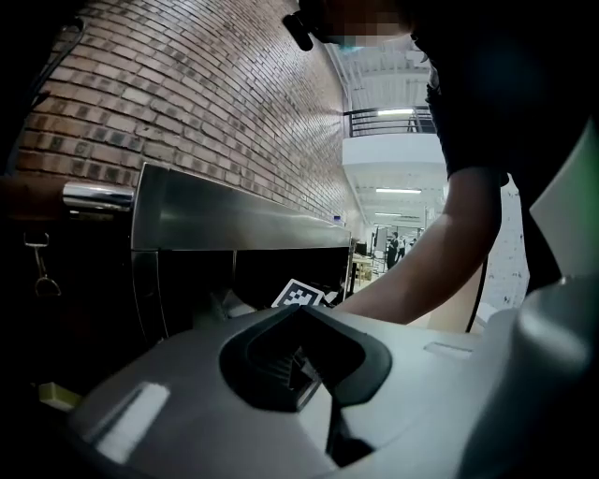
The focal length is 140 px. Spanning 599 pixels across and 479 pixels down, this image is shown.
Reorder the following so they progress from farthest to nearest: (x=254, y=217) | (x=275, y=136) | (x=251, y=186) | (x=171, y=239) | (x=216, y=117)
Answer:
(x=275, y=136), (x=251, y=186), (x=216, y=117), (x=254, y=217), (x=171, y=239)

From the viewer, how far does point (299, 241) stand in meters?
0.293

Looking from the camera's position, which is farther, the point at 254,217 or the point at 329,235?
the point at 329,235

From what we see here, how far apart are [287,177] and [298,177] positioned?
0.157 meters

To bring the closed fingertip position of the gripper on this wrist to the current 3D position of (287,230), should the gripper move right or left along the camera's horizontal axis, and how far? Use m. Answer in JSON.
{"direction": "left", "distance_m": 0.029}

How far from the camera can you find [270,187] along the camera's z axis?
2.954ft

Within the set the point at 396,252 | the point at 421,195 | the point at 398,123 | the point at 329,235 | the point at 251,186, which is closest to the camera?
the point at 329,235

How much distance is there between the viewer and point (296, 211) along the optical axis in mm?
276

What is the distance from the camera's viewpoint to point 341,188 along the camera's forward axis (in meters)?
2.498

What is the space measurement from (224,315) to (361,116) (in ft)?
12.862

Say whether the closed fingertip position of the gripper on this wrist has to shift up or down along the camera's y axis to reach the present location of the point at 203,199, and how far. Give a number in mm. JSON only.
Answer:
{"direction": "up", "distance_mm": 94}

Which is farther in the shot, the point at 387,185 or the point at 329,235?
the point at 387,185

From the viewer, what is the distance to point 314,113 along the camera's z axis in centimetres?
134.6

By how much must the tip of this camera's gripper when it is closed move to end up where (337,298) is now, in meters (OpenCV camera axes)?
(0.195, 0.273, 0.594)

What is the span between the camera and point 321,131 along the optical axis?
5.112 feet

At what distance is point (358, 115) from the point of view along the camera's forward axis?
245.2 centimetres

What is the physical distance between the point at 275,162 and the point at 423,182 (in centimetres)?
346.8

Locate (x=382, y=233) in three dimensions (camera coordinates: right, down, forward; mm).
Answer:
(2824, -148, 4405)

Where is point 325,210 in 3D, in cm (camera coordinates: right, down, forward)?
(34.6, -37.1, 184.4)

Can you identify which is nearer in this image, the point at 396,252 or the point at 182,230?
the point at 182,230

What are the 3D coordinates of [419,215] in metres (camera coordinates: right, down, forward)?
(3.670, -0.676, 3.519)

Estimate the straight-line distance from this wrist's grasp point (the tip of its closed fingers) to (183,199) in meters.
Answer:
0.150

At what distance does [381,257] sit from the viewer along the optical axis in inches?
175.51

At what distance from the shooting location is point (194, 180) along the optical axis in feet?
0.388

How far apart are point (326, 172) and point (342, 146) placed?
1.256 meters

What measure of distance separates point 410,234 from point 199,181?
5.627 m

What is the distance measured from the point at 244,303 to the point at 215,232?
34.9cm
